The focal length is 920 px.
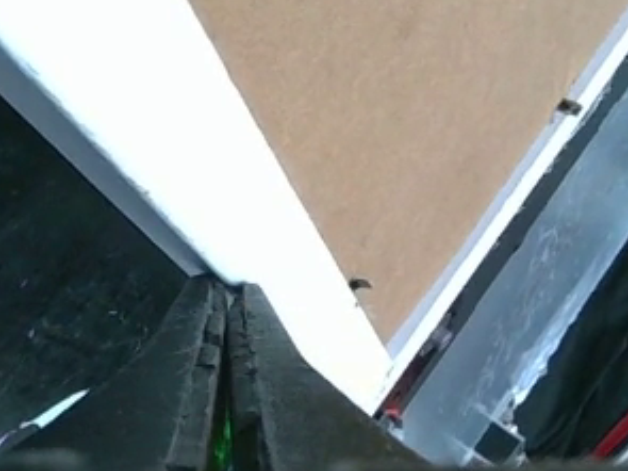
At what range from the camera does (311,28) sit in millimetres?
141

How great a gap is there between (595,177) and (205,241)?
43.7 cm

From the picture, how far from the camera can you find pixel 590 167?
500 millimetres

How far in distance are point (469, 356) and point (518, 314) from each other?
0.278ft

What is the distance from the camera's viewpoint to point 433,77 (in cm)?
18.7

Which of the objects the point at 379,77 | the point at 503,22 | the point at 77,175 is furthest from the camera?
the point at 503,22

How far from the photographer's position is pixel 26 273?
0.462 ft

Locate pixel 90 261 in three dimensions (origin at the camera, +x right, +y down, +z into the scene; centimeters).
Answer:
(-3.8, 0.4, 15.4)

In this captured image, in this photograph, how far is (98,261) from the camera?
0.513 ft

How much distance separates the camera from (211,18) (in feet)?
0.395

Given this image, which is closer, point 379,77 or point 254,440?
point 254,440

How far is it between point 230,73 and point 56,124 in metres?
0.035

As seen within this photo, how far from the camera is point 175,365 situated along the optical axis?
0.102 metres

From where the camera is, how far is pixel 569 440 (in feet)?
3.692

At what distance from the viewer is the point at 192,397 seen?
0.094 metres

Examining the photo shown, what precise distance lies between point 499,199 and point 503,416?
0.581m

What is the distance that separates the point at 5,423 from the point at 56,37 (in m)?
0.091

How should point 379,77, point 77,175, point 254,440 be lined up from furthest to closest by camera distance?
point 379,77
point 77,175
point 254,440

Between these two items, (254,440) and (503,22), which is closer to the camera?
(254,440)

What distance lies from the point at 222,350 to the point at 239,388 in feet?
0.054

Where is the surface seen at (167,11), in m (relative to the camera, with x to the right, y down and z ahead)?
(-0.017, -0.025, 0.102)

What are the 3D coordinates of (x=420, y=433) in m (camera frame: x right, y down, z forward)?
(0.056, 0.106, 0.510)
